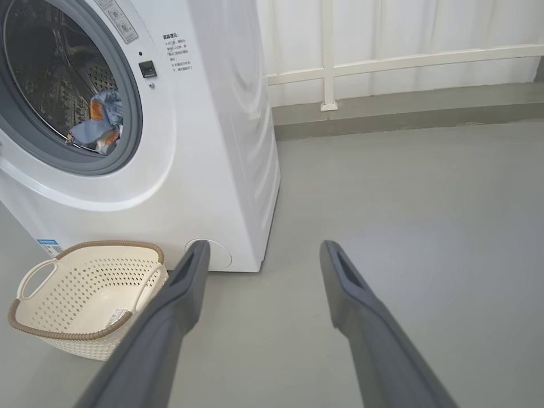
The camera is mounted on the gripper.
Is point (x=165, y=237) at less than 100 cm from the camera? yes
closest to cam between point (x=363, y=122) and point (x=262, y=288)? point (x=262, y=288)
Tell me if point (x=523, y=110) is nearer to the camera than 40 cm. no
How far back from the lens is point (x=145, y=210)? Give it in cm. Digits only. 52.6
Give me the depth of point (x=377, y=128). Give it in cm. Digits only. 104.7
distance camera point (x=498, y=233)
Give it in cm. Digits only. 59.8
